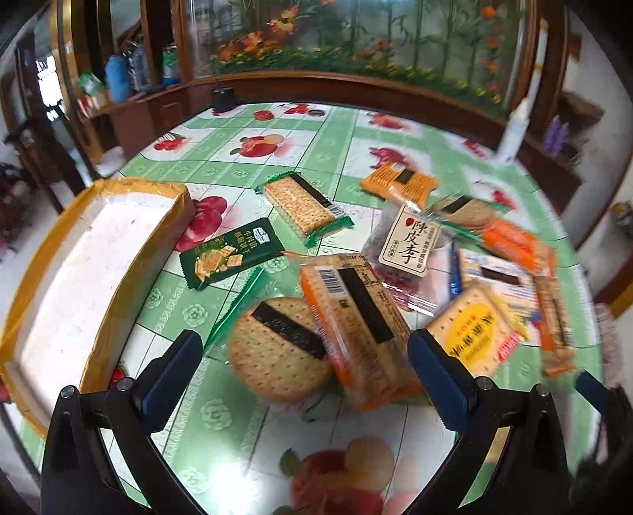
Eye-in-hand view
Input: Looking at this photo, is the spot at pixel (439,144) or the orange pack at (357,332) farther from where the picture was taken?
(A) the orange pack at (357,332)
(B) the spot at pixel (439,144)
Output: (B) the spot at pixel (439,144)
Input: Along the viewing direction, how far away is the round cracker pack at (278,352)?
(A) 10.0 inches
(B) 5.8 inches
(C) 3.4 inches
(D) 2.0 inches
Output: (B) 5.8 inches
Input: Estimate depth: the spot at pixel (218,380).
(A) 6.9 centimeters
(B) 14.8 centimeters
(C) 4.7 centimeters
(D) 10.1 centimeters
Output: (B) 14.8 centimeters
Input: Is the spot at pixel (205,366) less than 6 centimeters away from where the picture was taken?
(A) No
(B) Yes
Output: (A) No
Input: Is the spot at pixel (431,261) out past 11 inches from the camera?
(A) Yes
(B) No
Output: (B) No
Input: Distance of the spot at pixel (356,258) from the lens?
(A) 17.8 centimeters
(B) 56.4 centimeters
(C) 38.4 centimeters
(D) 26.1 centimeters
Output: (A) 17.8 centimeters
